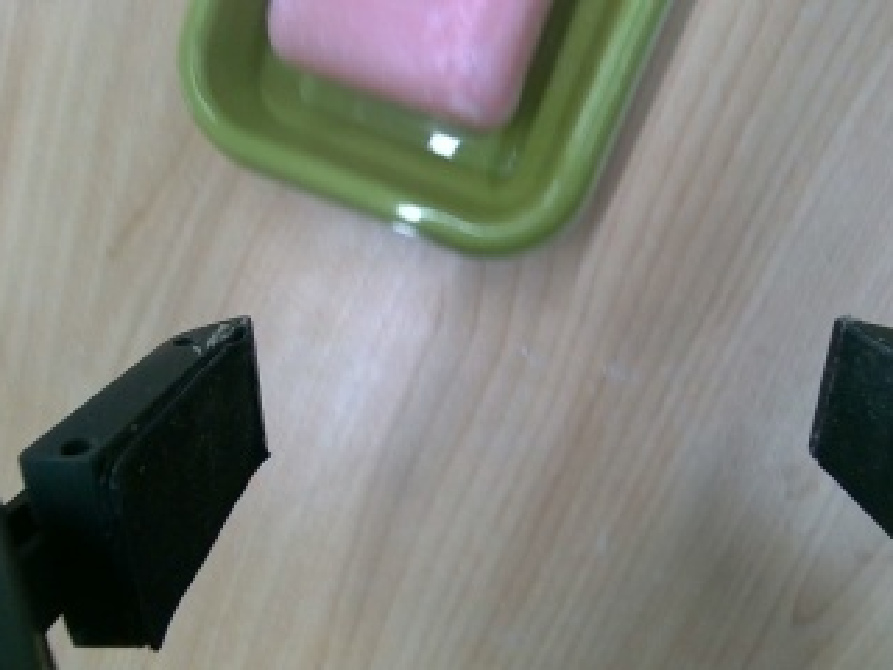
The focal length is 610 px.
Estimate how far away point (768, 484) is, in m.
0.164
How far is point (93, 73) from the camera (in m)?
0.168
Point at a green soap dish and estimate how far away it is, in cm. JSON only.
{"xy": [481, 191], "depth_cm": 14.1}
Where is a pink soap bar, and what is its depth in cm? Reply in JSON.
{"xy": [436, 54], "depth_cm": 11.5}
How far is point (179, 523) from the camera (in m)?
0.072
